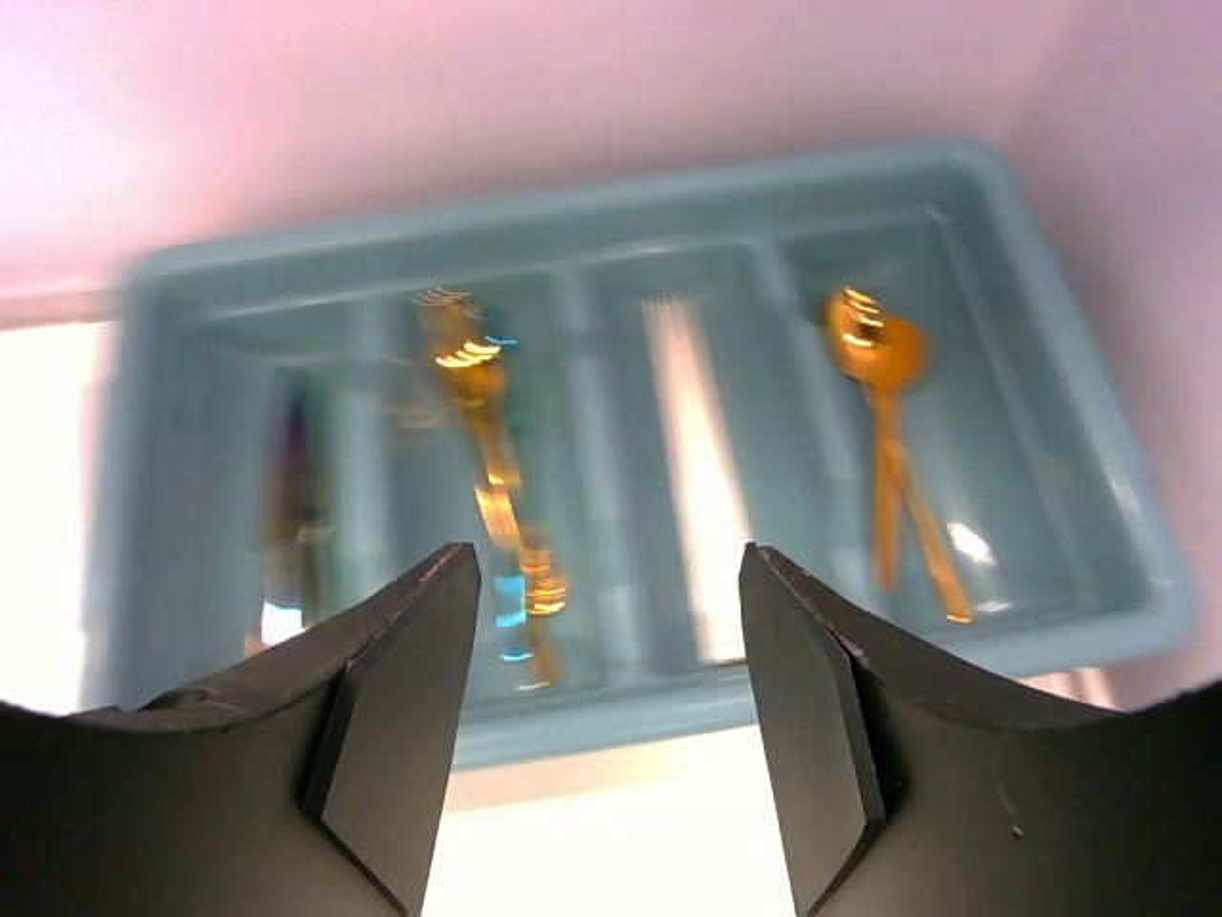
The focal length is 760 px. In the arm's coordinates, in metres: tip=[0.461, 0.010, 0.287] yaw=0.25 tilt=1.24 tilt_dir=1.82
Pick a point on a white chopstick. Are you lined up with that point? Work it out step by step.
White chopstick: at (697, 480)
Going straight down, the gripper lands at: (618, 680)
Offset right in the picture: about 0.048 m
Offset up in the picture: about 0.119 m
Picture right, in the arm's axes = (cos(yaw), sin(yaw)) = (cos(0.25), sin(0.25)) = (0.969, 0.247)
Picture up, in the arm's axes = (-sin(yaw), cos(yaw)) = (-0.247, 0.969)
Move = offset right * picture right + offset up * picture up = 0.048 * (0.969, 0.247) + 0.119 * (-0.247, 0.969) = (0.017, 0.127) m
Goal = tip + move = (0.461, 0.010) + (0.017, 0.127) = (0.478, 0.137) m
Length of the move = sqrt(0.017^2 + 0.127^2) = 0.128 m
Lined up (within 0.02 m)? 0.128 >= 0.02, so no
